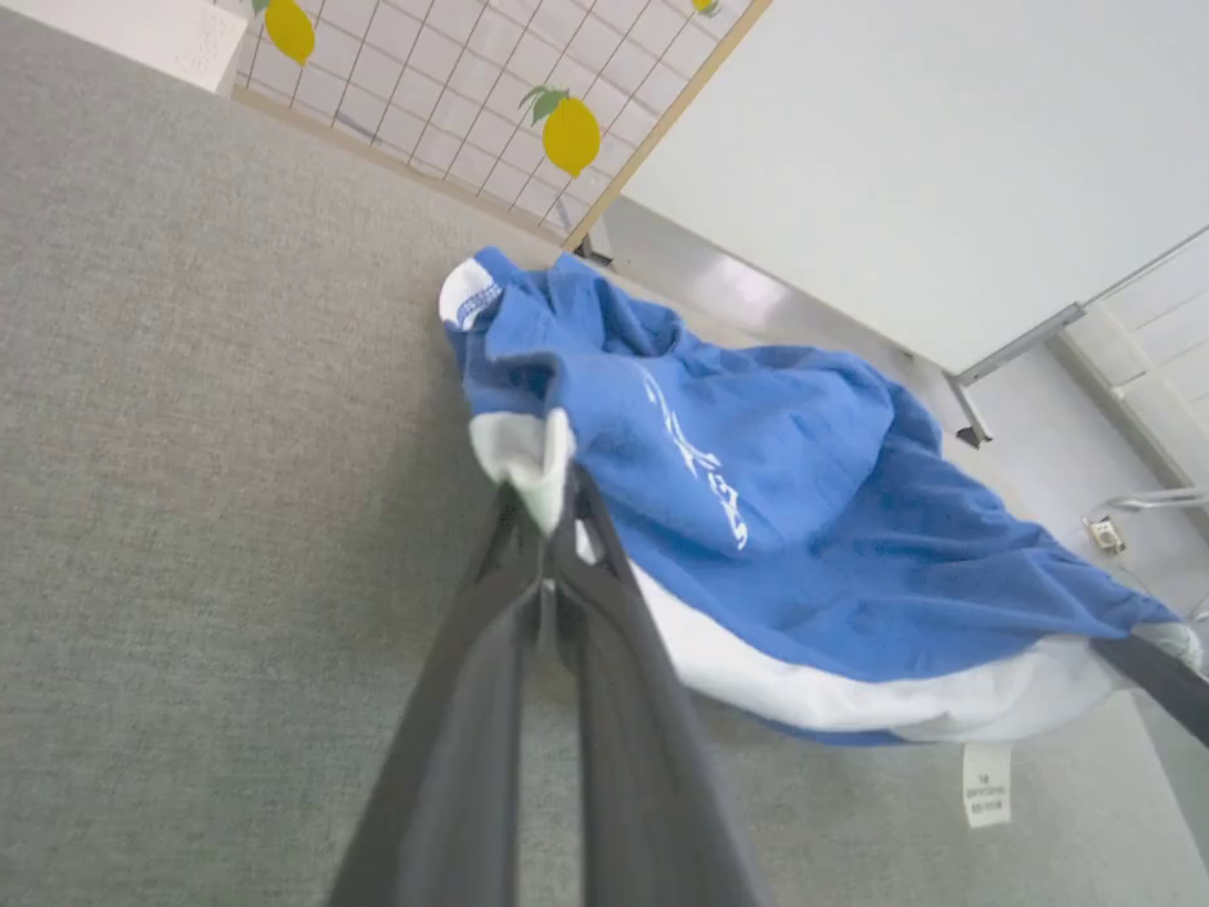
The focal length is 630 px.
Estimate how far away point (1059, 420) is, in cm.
214.5
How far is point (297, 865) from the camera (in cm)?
13.5
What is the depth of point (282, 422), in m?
0.187
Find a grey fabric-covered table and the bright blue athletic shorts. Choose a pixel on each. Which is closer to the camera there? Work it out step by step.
Grey fabric-covered table: at (26, 489), depth ≈ 14.4 cm
Bright blue athletic shorts: at (798, 515), depth ≈ 21.7 cm
Depths: 14.4 < 21.7
Closer to the camera: grey fabric-covered table
